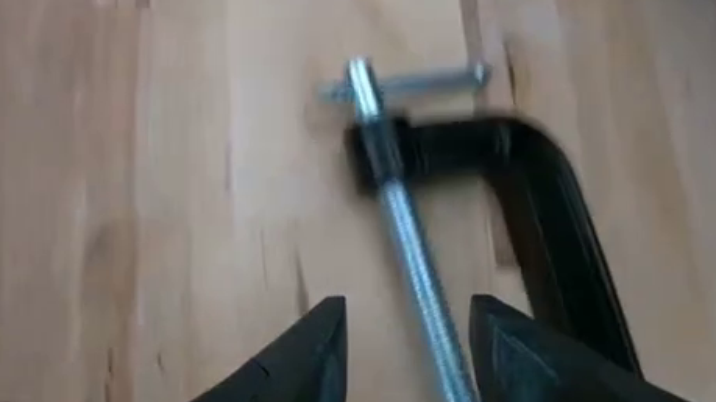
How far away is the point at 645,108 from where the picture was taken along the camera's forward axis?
21.3 centimetres

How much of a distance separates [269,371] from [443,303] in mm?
99

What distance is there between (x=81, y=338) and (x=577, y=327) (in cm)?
15.7

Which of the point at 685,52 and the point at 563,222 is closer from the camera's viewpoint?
the point at 563,222

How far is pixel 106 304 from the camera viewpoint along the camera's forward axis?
0.150 meters

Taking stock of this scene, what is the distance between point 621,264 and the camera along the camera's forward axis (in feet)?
0.627

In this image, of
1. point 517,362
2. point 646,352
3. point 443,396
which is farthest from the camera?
point 646,352

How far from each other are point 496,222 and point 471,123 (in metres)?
0.037

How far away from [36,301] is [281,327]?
0.072m

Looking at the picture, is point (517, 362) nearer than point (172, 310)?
Yes

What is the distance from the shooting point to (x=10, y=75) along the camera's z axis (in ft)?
0.528

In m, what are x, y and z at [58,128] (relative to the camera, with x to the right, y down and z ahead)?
(-0.094, -0.023, 0.160)

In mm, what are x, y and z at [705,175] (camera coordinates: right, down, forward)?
(147, -11, 211)

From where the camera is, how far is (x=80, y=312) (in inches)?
5.81

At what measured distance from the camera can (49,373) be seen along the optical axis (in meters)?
0.142

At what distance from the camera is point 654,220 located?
19.9cm

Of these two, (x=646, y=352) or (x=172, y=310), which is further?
(x=646, y=352)

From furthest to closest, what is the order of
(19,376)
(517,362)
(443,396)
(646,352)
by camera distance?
(646,352)
(443,396)
(19,376)
(517,362)

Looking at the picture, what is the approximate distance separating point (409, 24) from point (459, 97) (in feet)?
0.113

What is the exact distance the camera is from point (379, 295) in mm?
168

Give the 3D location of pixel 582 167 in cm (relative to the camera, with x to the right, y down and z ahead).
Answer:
(8.8, -1.3, 19.8)

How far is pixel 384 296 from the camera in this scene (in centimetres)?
16.8

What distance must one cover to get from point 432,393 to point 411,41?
129mm
